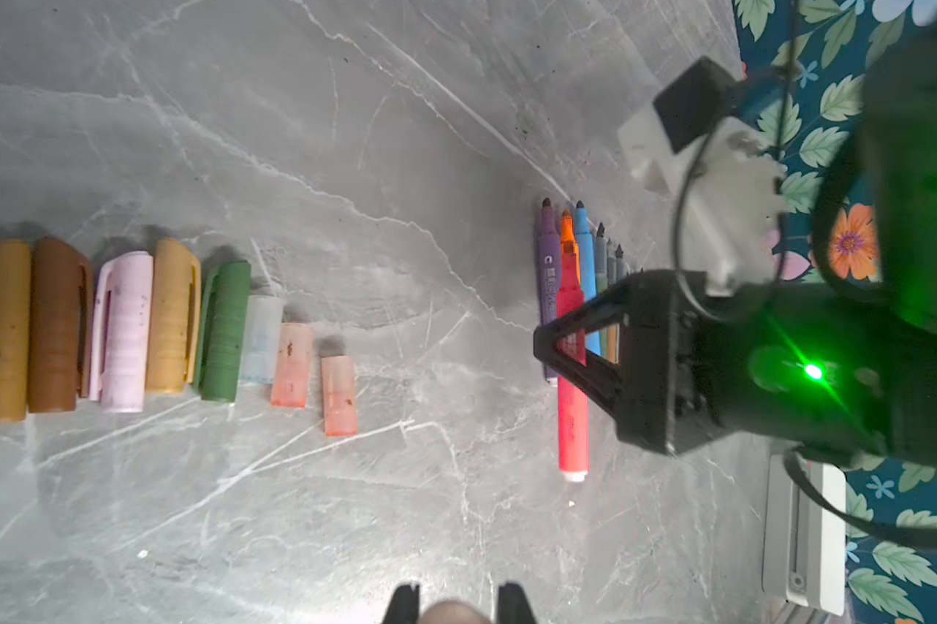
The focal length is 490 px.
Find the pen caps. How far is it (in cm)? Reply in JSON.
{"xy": [55, 324], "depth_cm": 17.2}
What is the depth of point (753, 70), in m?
0.661
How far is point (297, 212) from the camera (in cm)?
24.2
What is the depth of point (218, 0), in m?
0.228
